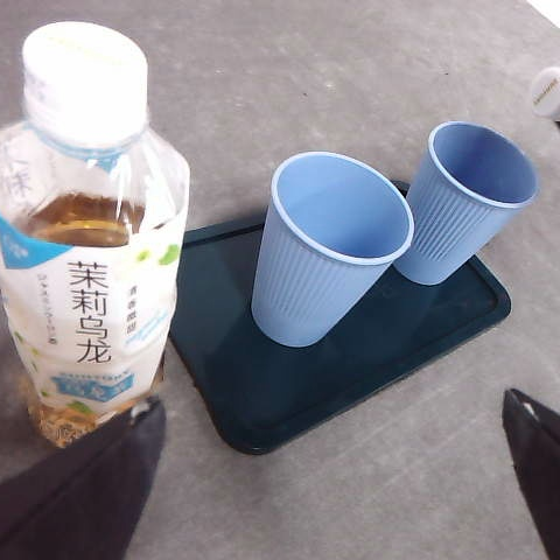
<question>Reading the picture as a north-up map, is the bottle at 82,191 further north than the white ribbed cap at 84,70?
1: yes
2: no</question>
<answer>2</answer>
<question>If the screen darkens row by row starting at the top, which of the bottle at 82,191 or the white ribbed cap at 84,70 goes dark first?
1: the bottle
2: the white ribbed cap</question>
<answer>2</answer>
